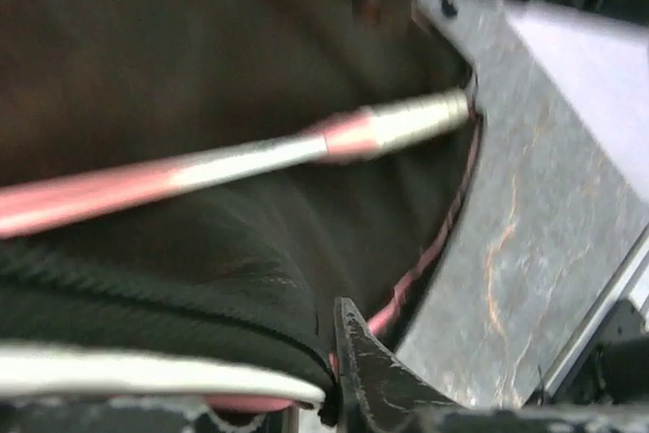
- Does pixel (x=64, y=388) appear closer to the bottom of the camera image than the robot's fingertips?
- Yes.
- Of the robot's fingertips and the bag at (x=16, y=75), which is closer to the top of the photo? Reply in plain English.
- The bag at (x=16, y=75) is nearer the top of the photo than the robot's fingertips.
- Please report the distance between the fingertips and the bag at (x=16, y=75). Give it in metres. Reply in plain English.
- Approximately 0.172 m.
